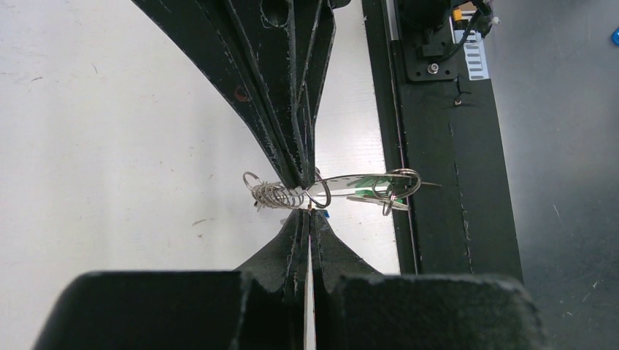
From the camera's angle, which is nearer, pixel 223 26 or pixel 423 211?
pixel 223 26

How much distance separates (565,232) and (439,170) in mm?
184

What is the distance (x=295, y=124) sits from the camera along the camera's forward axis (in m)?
0.12

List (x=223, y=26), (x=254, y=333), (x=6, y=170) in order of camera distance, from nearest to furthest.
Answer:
(x=254, y=333), (x=223, y=26), (x=6, y=170)

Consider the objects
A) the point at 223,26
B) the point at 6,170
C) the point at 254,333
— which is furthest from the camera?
the point at 6,170

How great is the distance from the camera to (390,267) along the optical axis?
38.3 centimetres

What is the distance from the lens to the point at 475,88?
1.379 feet

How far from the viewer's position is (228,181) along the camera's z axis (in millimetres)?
383

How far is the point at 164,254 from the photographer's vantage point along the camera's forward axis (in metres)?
0.37

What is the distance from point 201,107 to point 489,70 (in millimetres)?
384

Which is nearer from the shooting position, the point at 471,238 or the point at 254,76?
the point at 254,76

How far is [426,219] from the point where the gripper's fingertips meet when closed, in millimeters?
286

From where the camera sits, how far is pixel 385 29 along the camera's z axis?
43.1 cm

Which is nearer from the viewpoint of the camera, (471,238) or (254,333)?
(254,333)

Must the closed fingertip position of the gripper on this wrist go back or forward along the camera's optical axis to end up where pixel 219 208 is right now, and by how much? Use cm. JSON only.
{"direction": "forward", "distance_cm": 22.9}

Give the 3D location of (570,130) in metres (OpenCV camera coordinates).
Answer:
(0.347, -0.063, 0.423)

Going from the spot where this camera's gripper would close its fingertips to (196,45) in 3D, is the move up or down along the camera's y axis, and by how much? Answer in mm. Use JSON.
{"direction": "up", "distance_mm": 60}

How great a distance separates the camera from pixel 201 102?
1.289ft

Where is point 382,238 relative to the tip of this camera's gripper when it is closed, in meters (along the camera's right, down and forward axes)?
(0.085, 0.056, 0.237)

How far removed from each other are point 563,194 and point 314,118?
1.382ft

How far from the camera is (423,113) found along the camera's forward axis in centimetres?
41.3

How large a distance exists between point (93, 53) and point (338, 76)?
31.0 centimetres

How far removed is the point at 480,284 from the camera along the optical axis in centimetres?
3.3

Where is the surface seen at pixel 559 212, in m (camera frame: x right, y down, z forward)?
(0.319, 0.046, 0.407)

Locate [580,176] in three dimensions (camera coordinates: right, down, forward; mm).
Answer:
(354, -1, 416)

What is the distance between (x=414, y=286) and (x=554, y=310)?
485 mm

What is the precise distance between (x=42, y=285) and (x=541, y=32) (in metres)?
0.71
